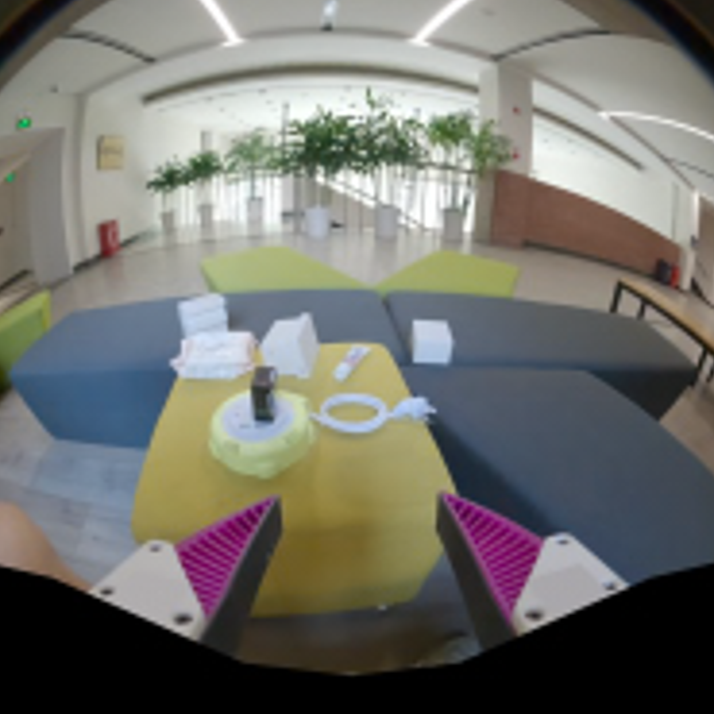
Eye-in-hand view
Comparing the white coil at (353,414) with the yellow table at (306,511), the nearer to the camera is the yellow table.
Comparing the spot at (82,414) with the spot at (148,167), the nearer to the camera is the spot at (82,414).
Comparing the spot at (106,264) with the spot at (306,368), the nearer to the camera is the spot at (306,368).
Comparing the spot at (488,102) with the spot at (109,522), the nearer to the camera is the spot at (109,522).
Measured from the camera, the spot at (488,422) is 56.5 centimeters away.
